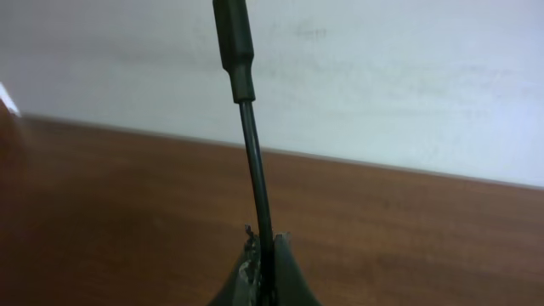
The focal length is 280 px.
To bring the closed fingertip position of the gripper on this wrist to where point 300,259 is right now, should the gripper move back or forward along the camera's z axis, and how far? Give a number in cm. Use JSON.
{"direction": "forward", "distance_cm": 18.1}

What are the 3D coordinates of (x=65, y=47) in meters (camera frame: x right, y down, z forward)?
(-0.296, -0.152, 0.390)

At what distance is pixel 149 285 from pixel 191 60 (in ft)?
0.882

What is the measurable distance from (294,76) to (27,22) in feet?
1.237

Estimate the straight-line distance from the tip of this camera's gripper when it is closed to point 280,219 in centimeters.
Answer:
22.5

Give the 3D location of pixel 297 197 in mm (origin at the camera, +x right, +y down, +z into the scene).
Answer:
(30, 55, 344)

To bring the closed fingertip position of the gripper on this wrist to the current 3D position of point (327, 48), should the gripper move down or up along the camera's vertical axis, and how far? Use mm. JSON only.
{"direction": "up", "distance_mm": 157}

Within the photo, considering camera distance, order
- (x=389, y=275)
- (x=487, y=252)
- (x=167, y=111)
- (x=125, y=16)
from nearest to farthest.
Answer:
(x=389, y=275)
(x=487, y=252)
(x=125, y=16)
(x=167, y=111)

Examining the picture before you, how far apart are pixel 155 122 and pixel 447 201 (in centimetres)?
43.0

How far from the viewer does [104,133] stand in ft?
1.490

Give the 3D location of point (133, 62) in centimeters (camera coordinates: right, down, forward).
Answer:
(-19.5, -12.7, 38.2)

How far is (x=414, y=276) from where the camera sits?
26.3cm

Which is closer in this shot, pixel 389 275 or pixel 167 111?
pixel 389 275

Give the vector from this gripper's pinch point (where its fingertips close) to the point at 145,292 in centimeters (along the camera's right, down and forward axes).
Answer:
(-11.4, 9.2, 15.3)

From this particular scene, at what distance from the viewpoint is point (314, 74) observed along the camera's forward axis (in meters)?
0.343

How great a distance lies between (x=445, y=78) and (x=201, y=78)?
0.997ft

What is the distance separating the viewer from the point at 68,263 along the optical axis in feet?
0.884

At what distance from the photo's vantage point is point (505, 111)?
0.323 meters

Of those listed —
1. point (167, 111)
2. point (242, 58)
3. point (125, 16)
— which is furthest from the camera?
point (167, 111)

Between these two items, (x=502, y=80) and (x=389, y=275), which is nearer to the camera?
(x=389, y=275)

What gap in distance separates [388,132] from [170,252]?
303mm

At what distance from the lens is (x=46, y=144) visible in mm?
424

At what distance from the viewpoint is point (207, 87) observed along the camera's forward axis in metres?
0.382

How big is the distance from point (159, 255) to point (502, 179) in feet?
1.461

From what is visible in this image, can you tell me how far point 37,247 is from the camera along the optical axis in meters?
0.283

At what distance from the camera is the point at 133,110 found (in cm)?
43.3
